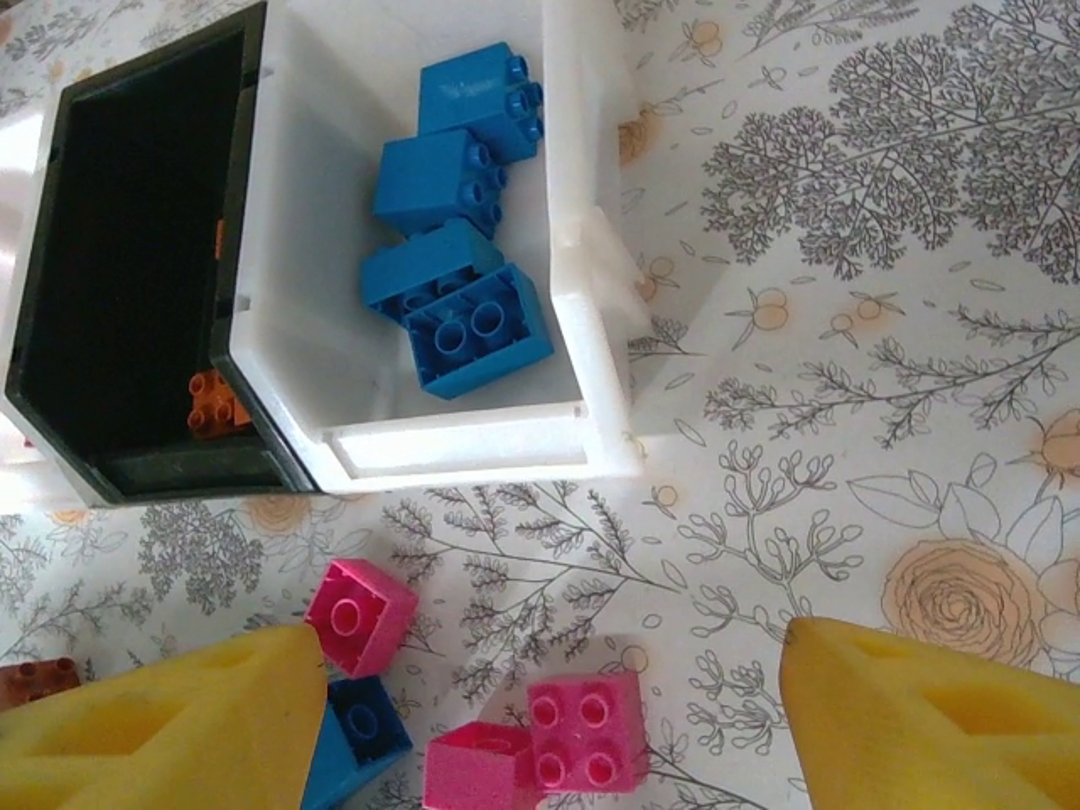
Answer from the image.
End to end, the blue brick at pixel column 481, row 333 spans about 50 millimeters.
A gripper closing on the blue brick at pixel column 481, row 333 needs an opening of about 36 millimeters.
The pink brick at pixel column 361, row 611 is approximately 37 millimeters in width.
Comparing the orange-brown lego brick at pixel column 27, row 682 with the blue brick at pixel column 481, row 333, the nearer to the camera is the blue brick.
